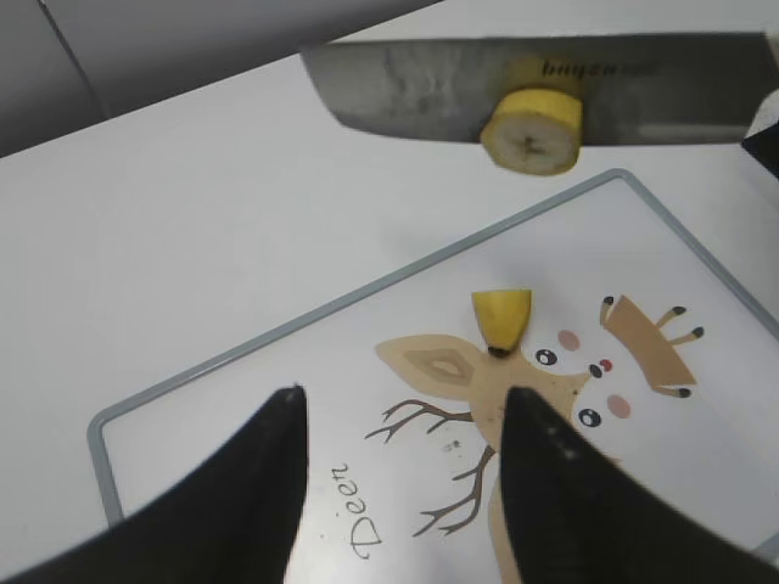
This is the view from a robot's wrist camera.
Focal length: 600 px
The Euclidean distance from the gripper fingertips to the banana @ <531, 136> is 159 mm.
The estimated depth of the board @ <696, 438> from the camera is 310 mm.
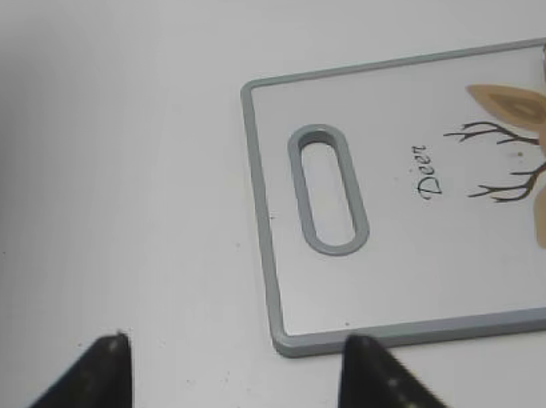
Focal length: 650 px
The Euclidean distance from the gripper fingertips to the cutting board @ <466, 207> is 317 mm.
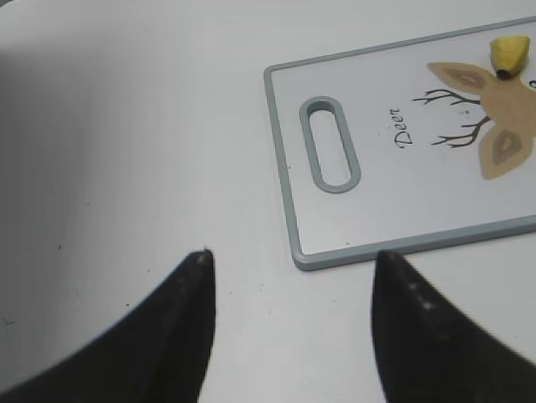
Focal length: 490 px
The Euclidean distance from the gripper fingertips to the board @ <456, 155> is 316 mm.
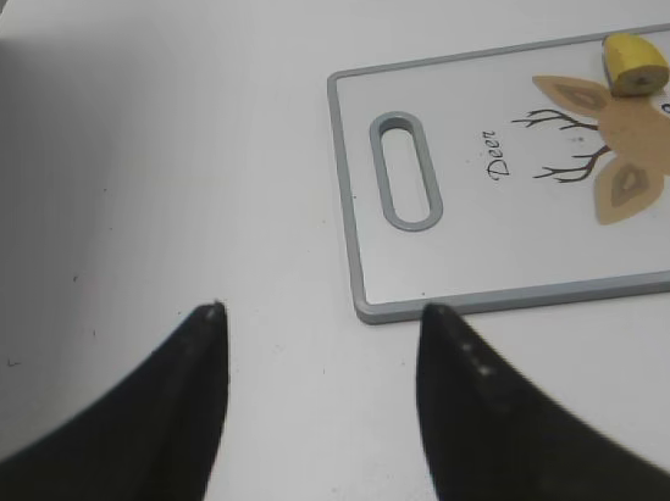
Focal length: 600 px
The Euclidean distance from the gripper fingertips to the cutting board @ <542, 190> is 318 mm.
